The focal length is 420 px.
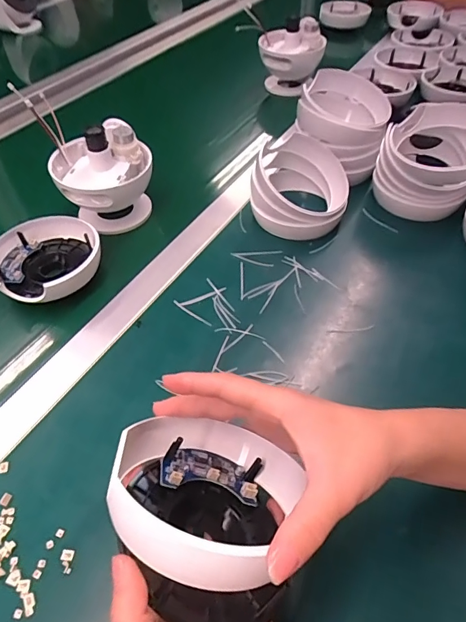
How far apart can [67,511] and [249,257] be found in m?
0.309

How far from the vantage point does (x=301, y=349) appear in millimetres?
404

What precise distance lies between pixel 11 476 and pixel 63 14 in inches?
58.59

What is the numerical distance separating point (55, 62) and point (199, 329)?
112.7 centimetres

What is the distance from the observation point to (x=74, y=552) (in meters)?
0.293

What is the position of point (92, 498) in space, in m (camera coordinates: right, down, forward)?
(-0.105, 0.141, 0.315)

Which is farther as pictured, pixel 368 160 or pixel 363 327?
pixel 368 160

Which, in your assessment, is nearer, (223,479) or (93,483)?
(223,479)

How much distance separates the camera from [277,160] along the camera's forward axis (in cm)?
53.9

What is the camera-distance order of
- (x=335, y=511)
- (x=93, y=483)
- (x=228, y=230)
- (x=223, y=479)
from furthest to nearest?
(x=228, y=230)
(x=93, y=483)
(x=223, y=479)
(x=335, y=511)

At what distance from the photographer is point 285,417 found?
0.722 feet

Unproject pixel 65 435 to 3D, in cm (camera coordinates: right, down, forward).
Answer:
(-13.9, 10.3, 34.7)

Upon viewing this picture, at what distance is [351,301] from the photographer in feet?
1.451

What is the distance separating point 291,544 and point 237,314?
267 mm

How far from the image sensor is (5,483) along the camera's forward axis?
0.324 metres

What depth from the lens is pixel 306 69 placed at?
0.797 m

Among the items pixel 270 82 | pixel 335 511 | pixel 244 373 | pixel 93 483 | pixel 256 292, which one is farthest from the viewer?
pixel 270 82

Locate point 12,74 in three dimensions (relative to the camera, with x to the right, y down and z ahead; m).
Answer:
(-0.654, -0.699, 1.242)

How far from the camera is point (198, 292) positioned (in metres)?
0.448

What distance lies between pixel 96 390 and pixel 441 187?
1.424ft

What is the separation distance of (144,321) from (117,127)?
0.851 ft

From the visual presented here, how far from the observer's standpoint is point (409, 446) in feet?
0.732

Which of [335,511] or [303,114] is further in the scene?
[303,114]
